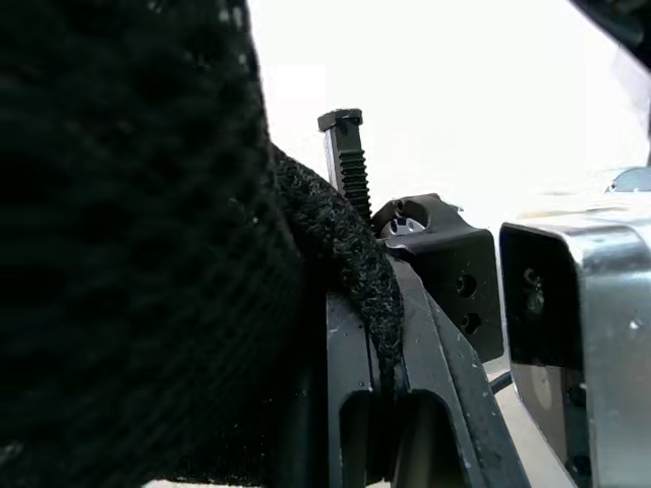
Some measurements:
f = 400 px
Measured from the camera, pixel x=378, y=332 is 6.4cm away.
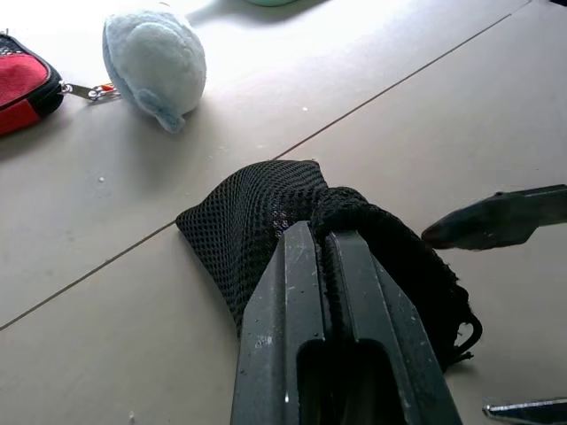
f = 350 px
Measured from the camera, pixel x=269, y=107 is 28.1cm away.
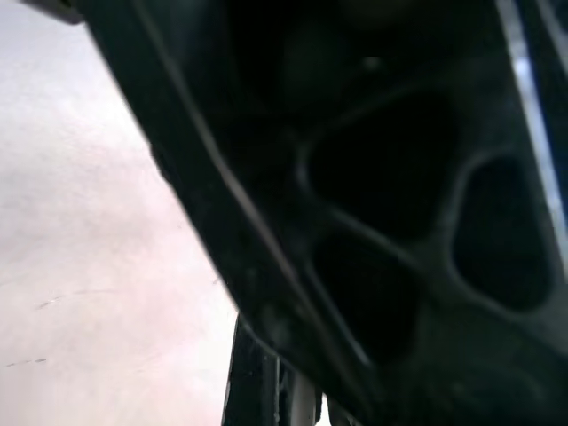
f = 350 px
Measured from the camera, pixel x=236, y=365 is 6.4cm away.
